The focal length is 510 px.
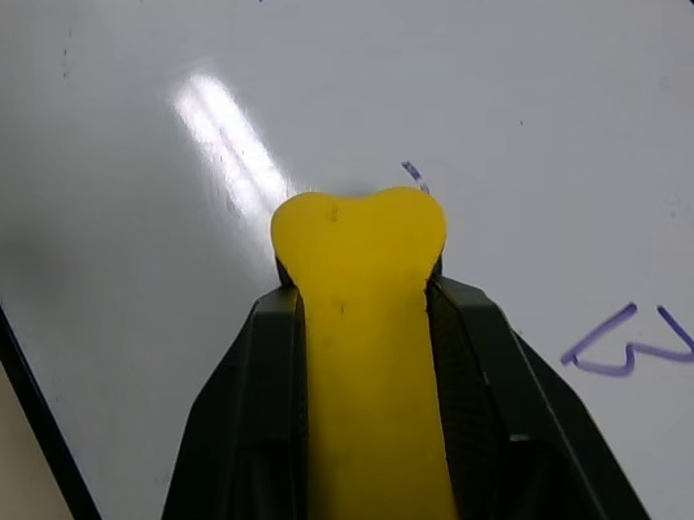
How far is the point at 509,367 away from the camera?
71 millimetres

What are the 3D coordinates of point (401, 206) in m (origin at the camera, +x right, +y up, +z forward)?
(0.011, 0.010, 0.102)

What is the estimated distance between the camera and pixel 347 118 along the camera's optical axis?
12.9 centimetres

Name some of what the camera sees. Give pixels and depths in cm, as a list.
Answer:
- eraser [361,266]: 9.6 cm

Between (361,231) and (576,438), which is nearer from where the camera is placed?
(576,438)

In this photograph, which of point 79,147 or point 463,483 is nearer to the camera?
point 463,483

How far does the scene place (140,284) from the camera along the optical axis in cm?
11.3

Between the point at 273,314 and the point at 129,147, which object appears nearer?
the point at 273,314

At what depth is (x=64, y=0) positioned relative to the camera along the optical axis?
0.125m

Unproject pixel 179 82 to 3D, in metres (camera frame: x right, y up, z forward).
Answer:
(-0.042, 0.045, 0.125)

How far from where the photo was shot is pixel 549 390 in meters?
0.069

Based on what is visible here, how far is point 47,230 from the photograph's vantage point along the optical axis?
112 mm

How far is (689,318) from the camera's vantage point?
0.130 meters

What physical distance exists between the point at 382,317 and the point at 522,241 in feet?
0.173

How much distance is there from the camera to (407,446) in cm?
8.4

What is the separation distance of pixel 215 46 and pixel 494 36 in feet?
0.244

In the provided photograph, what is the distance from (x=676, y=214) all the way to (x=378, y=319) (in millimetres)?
93

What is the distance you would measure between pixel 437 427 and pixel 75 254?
0.281ft
